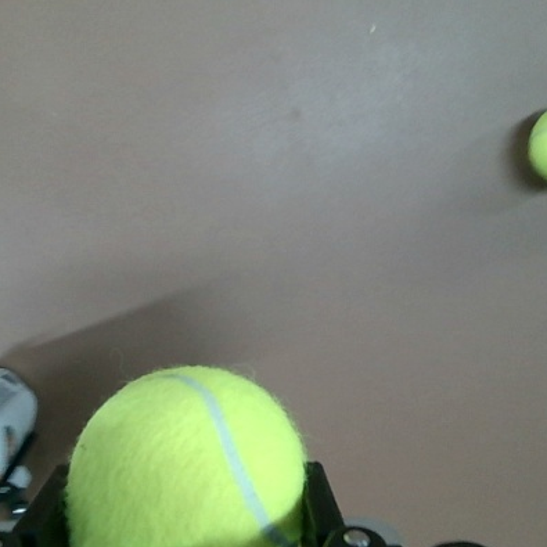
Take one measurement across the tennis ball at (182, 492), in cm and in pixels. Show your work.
Real span: about 6.1 cm
Edge pixels: (64, 492), (302, 492)
Span in the image = 302 - 64 = 238 px
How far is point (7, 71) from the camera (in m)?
0.422
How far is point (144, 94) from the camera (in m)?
0.429
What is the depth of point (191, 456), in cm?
12.8
